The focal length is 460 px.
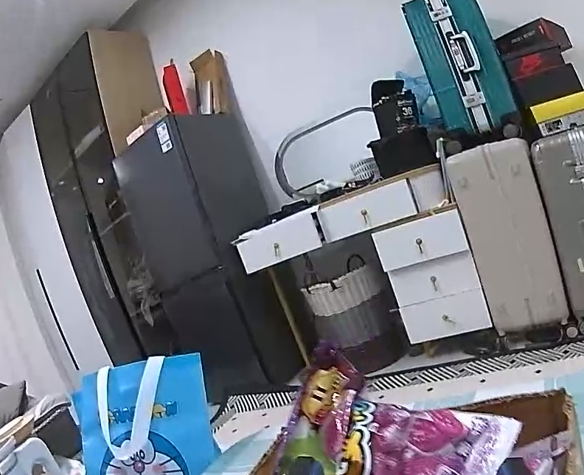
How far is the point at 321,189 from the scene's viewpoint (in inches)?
99.38

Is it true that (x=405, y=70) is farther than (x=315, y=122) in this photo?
No

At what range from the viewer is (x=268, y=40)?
2601mm

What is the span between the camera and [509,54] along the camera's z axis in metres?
1.739

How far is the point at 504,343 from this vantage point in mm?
1782

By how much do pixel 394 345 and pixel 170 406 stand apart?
1687 millimetres

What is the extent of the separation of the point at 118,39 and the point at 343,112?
5.979 feet

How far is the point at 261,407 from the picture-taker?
2.211 metres

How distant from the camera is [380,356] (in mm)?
2121

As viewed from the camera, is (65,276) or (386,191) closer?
(386,191)

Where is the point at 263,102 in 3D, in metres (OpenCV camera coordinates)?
(-0.204, -0.823, 2.693)

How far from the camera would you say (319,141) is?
2547 mm

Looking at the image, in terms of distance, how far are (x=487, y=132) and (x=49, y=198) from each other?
10.051 ft

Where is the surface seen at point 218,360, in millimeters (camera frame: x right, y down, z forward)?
(-440, 683, 2545)

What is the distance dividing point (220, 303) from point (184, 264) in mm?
316

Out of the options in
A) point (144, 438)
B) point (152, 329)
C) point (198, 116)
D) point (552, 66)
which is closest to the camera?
point (144, 438)

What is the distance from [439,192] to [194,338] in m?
1.610

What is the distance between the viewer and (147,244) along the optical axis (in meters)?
2.656

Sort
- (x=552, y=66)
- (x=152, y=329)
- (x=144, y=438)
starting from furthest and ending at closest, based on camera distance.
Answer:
(x=152, y=329)
(x=552, y=66)
(x=144, y=438)

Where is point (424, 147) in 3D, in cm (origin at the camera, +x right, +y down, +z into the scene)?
(55.1, -41.0, 190.6)

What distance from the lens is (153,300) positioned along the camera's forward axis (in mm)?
2900

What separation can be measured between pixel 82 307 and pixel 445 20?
3.006 metres

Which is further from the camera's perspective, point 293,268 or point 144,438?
point 293,268
